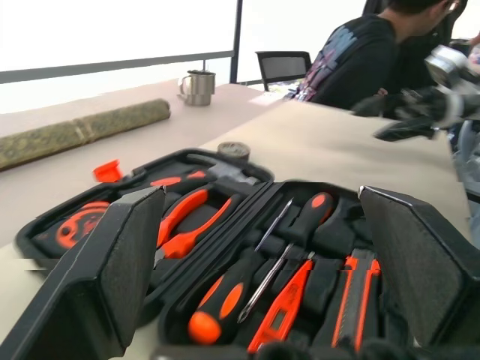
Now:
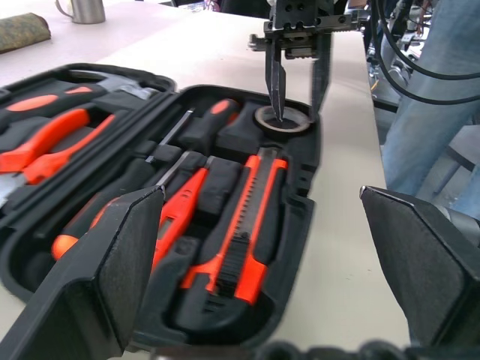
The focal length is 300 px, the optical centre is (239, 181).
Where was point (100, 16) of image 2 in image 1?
[207, 100]
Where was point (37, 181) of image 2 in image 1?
[174, 257]
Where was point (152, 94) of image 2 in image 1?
[255, 183]
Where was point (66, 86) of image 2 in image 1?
[185, 169]
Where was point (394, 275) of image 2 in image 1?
on the gripper
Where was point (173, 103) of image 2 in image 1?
[276, 193]
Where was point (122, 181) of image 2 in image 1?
[239, 266]
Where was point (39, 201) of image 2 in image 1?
[179, 277]
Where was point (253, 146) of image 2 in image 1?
[347, 246]
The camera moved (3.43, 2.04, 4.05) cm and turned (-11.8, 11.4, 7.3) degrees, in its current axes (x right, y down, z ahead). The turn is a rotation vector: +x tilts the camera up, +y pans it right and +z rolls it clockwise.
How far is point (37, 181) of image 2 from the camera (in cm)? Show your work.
In image 1: (174, 257)
Lens distortion: small
Corrected for the turn = (174, 257) rotated by (11.8, -11.4, -7.3) degrees = (118, 208)
Parallax in x = 118 - 37 = 81 px
Pixels from centre = 118 - 239 = -121 px
Depth = (focal length * move right - pixels from centre * move ahead) / parallax = (300 * 3.43 - (-121) * 4.05) / 81 = (1029 - (-490.05)) / 81 = 1519.05 / 81 = 18.8 cm
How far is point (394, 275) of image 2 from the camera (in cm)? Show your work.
In image 1: it moves with the camera, so can't triangulate
Estimated depth ≈ 8.0 cm
